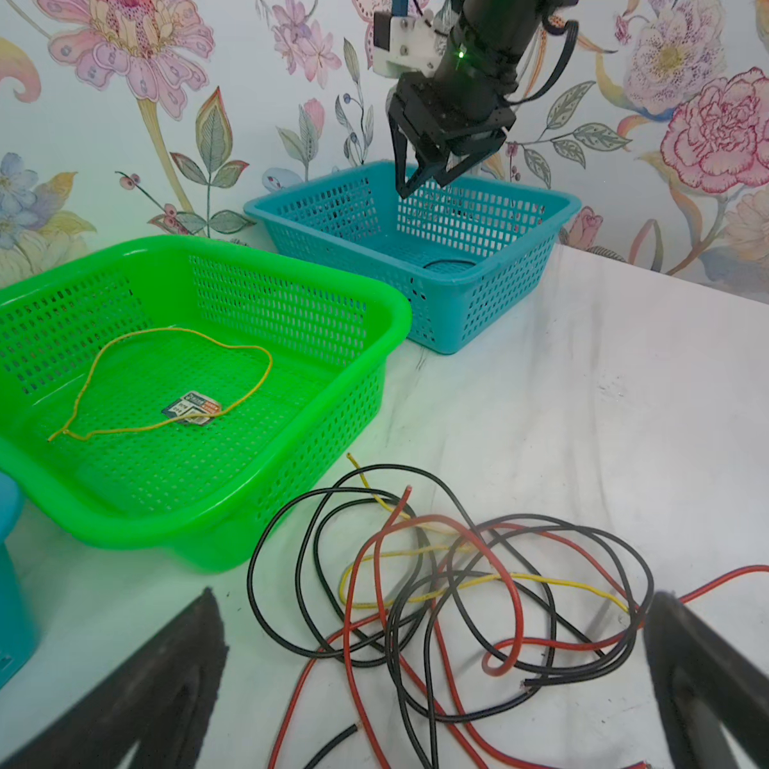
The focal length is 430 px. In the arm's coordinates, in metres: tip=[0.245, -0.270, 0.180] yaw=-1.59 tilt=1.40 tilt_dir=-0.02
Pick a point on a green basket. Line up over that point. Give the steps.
Green basket: at (186, 487)
Where the gripper would land: below the image
Error right in the image ≈ -0.197 m
Error up in the image ≈ 0.175 m
Image right, in the arm's axes = (cos(yaw), sin(yaw)) = (cos(-1.59), sin(-1.59)) = (-0.019, -1.000)
Image up, in the arm's axes = (-sin(yaw), cos(yaw)) = (1.000, -0.019)
Move = error right × image right + error up × image up = -0.197 × (-0.019, -1.000) + 0.175 × (1.000, -0.019) = (0.179, 0.194) m
Target = tip + move = (0.245, -0.270) + (0.179, 0.194) = (0.424, -0.076) m
Length of the move = √(0.179² + 0.194²) = 0.264 m
Lined up to begin with (within 0.02 m)? 0.264 ≥ 0.02, so no
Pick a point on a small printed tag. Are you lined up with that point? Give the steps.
Small printed tag: at (195, 407)
Where the gripper would land: below the image
Error right in the image ≈ -0.227 m
Error up in the image ≈ 0.261 m
Image right, in the arm's axes = (cos(yaw), sin(yaw)) = (cos(-1.59), sin(-1.59)) = (-0.019, -1.000)
Image up, in the arm's axes = (-sin(yaw), cos(yaw)) = (1.000, -0.019)
Move = error right × image right + error up × image up = -0.227 × (-0.019, -1.000) + 0.261 × (1.000, -0.019) = (0.265, 0.222) m
Target = tip + move = (0.245, -0.270) + (0.265, 0.222) = (0.510, -0.048) m
Length of the move = √(0.265² + 0.222²) = 0.346 m
Lined up (within 0.02 m)? 0.346 ≥ 0.02, so no
